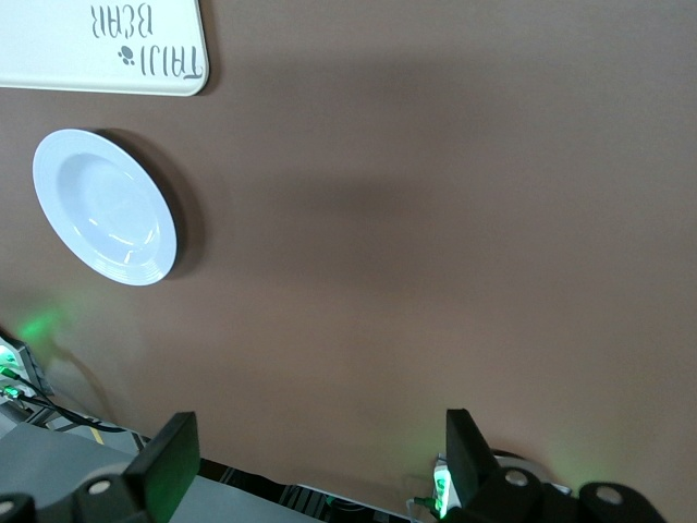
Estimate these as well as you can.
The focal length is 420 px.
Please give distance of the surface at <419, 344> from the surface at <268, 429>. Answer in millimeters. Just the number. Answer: 365
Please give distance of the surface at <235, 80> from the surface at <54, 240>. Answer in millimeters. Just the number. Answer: 446
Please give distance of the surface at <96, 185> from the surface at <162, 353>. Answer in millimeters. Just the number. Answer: 309
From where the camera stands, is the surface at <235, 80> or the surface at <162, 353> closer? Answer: surface at <235, 80>
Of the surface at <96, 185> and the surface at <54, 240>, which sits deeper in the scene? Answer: surface at <54, 240>
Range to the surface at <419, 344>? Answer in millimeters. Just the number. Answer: 531
